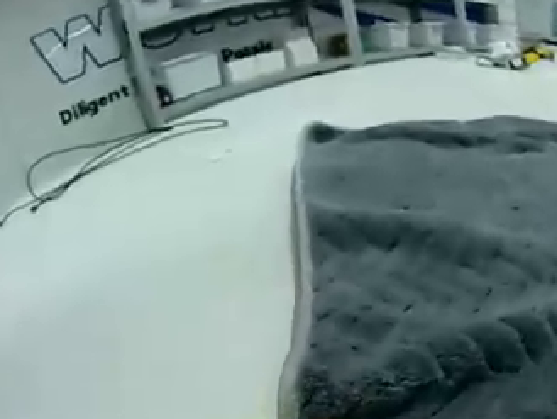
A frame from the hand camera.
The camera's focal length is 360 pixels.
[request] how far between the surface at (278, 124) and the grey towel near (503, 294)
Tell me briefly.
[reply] About 0.512 meters.
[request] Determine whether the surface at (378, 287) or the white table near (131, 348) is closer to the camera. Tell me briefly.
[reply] the surface at (378, 287)
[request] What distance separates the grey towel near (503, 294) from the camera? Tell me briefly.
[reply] Close to 0.128 meters.
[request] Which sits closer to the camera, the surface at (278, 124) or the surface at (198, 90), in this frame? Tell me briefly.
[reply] The surface at (278, 124), I think.
